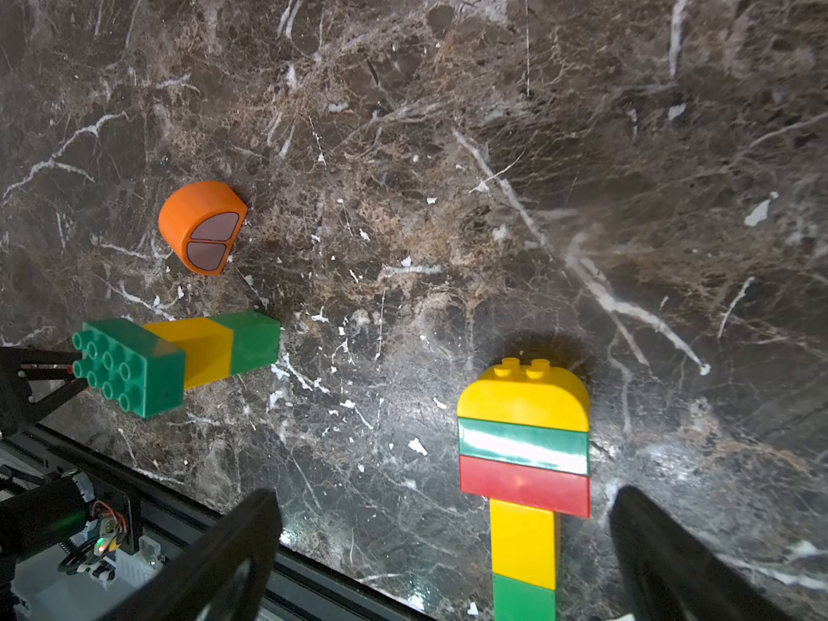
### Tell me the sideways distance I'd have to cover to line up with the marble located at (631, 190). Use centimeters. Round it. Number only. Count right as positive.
9

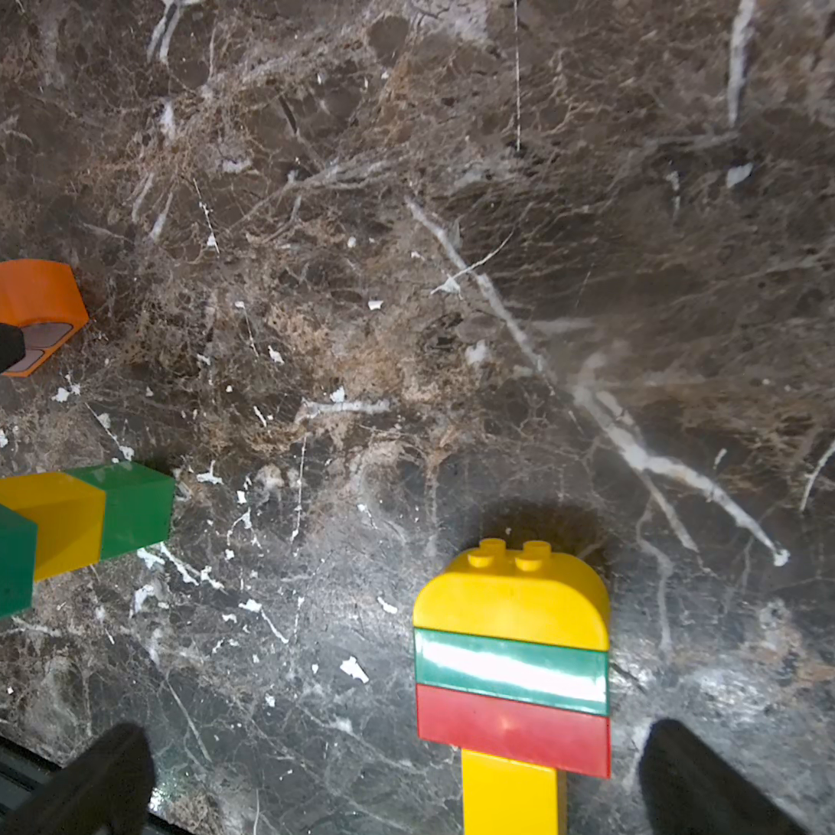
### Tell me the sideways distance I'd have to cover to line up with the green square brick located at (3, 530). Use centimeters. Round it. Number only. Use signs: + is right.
-14

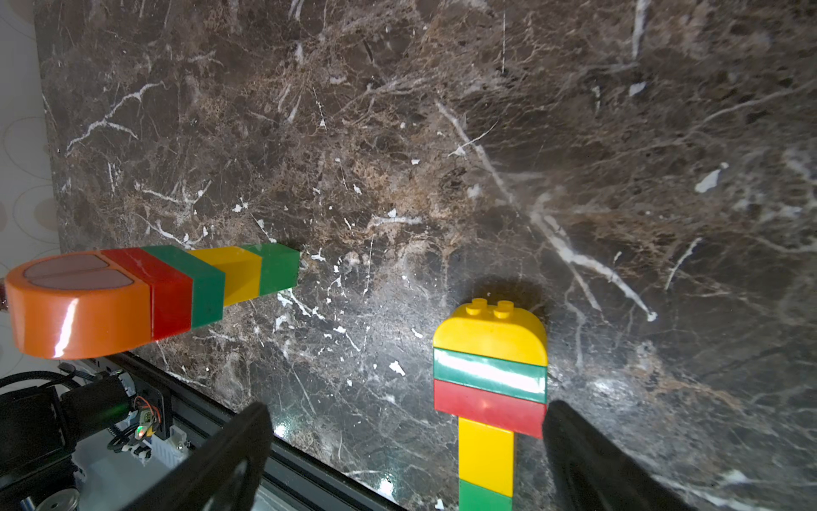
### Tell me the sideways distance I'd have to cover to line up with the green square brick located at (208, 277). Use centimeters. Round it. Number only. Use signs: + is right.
-12

